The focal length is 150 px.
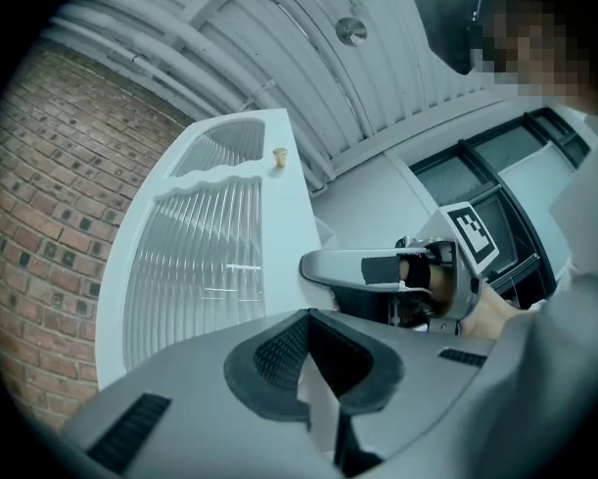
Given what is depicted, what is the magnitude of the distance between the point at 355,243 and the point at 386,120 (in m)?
1.411

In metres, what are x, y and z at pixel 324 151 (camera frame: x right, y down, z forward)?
(0.288, -1.019, 1.539)

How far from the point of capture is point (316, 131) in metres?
1.314

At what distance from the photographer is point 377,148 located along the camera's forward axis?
1314mm

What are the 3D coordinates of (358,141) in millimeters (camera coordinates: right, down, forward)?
(686, -1142, 1454)

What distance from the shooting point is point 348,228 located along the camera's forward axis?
1.376 metres

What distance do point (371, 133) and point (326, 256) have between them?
190.4cm

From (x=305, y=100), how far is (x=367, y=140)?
81.4cm

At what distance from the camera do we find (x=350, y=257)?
104mm

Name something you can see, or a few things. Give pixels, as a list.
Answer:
- small brass knob [280,158]

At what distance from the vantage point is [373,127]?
1287mm

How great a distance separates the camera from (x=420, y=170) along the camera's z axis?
1.433 m

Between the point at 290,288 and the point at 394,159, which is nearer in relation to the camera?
the point at 290,288

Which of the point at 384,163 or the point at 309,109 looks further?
the point at 384,163

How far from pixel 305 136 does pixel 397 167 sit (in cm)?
96.8

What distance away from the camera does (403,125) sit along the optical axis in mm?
1163

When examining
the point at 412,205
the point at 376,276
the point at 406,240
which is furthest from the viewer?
the point at 412,205

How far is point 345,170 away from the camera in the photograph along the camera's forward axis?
153.7cm
